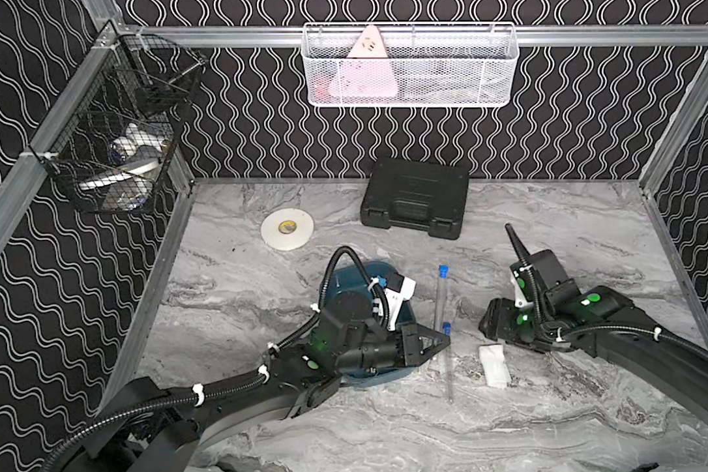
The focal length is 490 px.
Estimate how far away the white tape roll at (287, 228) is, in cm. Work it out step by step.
Physical span ≈ 11.8 cm
Edge pixels: (265, 217), (309, 239)
Span in pixels = √((309 - 265)² + (239 - 217)²) = 49 px
Distance = focal length · physical span / span in pixels = 490 · 11.8 / 49 = 118.0 cm
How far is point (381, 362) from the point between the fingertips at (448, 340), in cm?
12.8
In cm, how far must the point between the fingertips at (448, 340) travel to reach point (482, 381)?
17.4
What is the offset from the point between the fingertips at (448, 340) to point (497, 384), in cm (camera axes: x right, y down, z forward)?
10.4, 10.7, 11.8
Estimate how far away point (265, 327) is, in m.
0.977
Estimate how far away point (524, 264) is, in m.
0.666
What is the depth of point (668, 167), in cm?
119.3
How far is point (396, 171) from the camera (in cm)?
121.2
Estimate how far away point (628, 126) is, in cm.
114.3
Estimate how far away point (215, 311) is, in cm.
100.2
